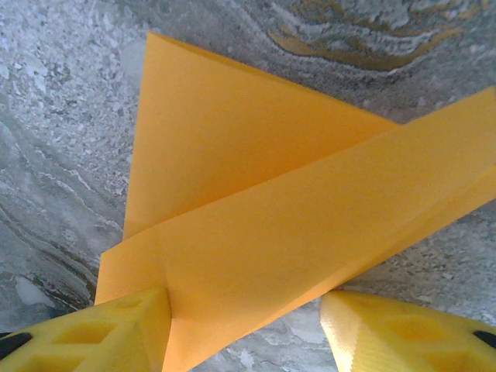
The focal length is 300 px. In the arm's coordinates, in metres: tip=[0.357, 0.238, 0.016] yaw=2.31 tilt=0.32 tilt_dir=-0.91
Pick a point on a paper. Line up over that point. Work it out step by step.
Paper: pixel (271, 189)
Spot straight below the gripper: (252, 300)
Offset right in the image ~ 0.007 m
Offset up in the image ~ 0.041 m
Image right, in the arm's axes = (cos(yaw), sin(yaw)) = (cos(2.31), sin(2.31)) = (-0.674, 0.739)
Image up, in the arm's axes = (-sin(yaw), cos(yaw)) = (-0.739, -0.674)
Move = offset right * image right + offset up * image up = 0.007 * (-0.674, 0.739) + 0.041 * (-0.739, -0.674) = (-0.035, -0.022) m
Goal = tip + move = (0.357, 0.238) + (-0.035, -0.022) = (0.322, 0.216) m
Distance to move = sqrt((-0.035)**2 + (-0.022)**2) = 0.041 m
Lined up before the move (within 0.02 m)? 0.041 >= 0.02, so no
